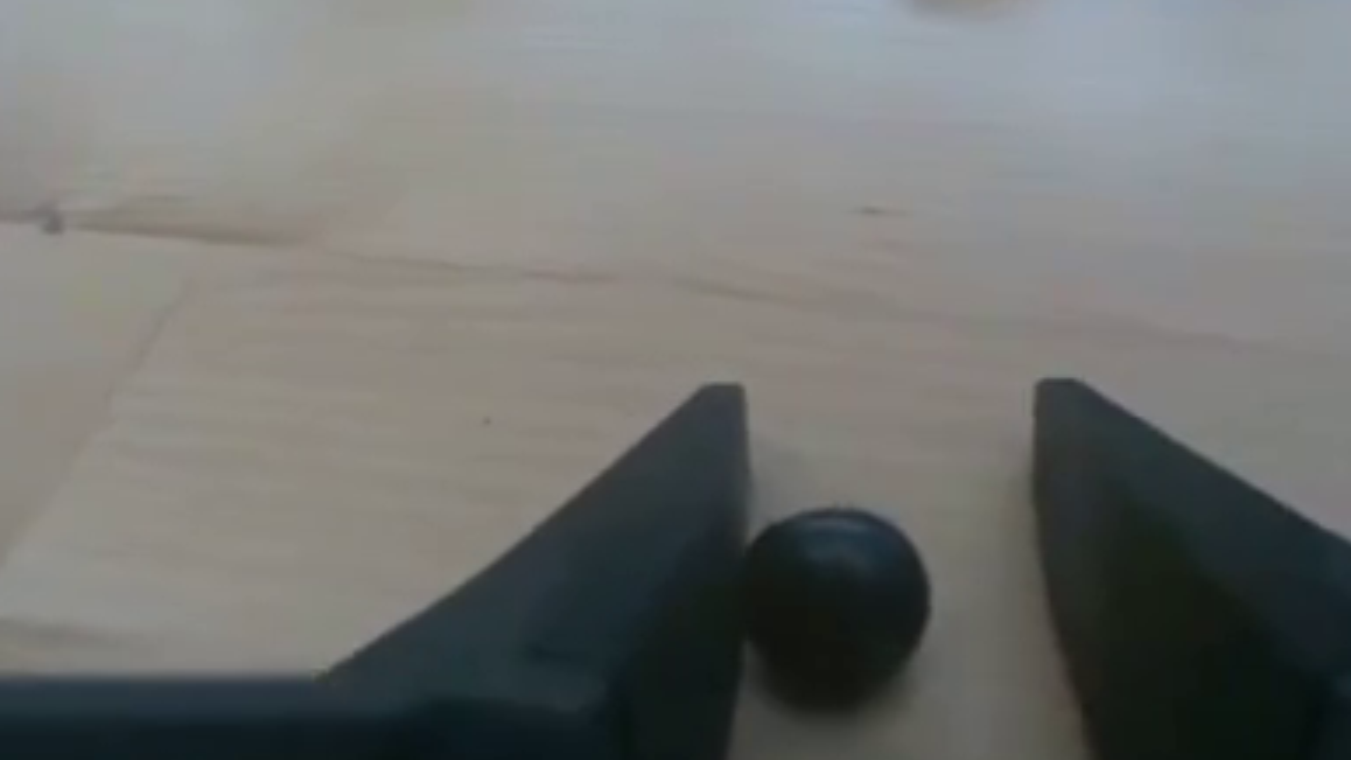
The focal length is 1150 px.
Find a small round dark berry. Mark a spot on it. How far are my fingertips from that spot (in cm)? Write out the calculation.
Where the fingertips would meet: at (909, 452), depth ≈ 10.9 cm
Small round dark berry: at (831, 604), depth ≈ 8.3 cm
Ahead = object depth - fingertip depth = 8.3 - 10.9 = -2.6 cm
Right of the fingertips ≈ -0.8 cm
Down from the fingertips ≈ 0.7 cm
Total distance = √(ahead² + right² + down²) = √((-2.6)² + (-0.8)² + 0.7²) = 2.8 cm
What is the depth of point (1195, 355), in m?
0.11
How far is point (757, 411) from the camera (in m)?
0.10
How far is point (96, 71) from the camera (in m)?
0.14
